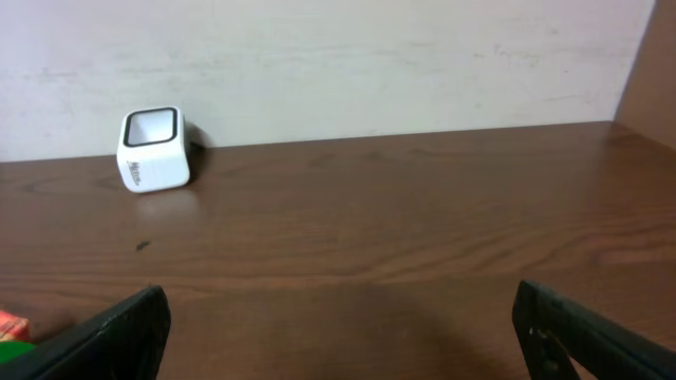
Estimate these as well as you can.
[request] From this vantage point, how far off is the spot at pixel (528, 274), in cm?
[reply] Close to 32.0 cm.
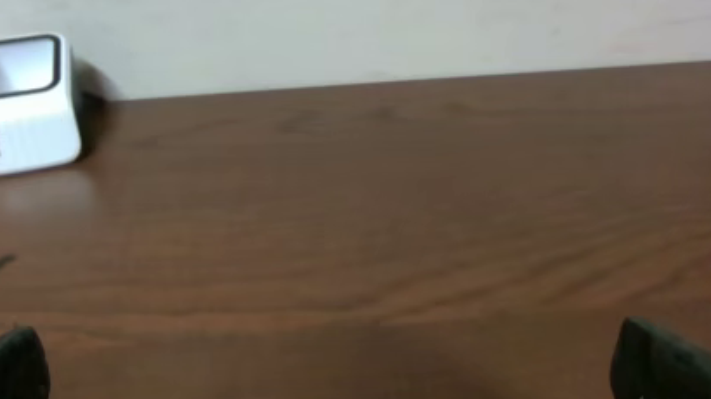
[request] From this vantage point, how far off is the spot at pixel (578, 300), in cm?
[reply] Close to 34.2 cm.
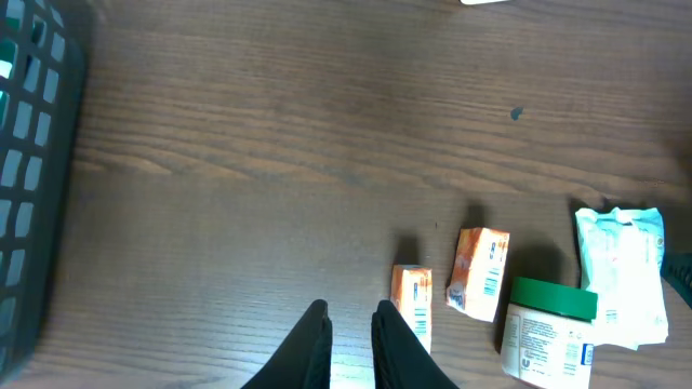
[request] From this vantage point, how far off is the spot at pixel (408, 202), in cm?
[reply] Close to 34.4 cm.
